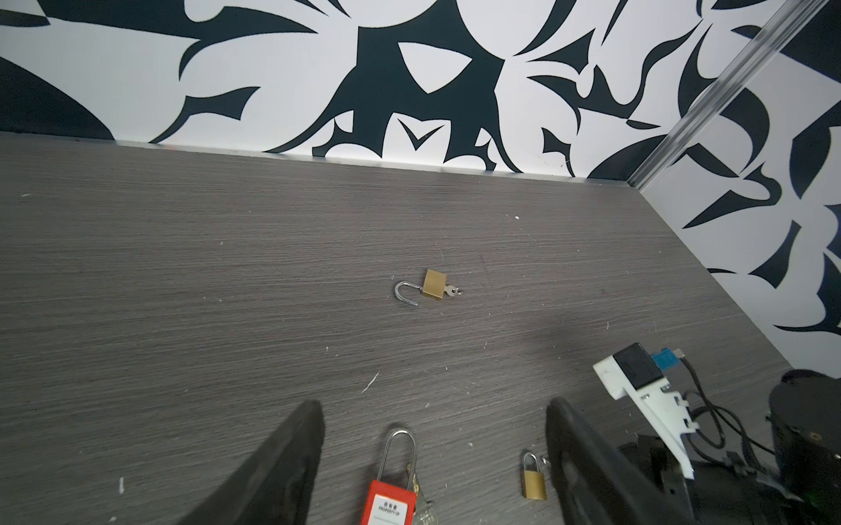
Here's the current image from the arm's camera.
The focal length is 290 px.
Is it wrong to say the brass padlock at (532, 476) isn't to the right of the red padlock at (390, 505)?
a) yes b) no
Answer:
a
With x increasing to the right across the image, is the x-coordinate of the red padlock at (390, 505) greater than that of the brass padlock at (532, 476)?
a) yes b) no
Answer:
b
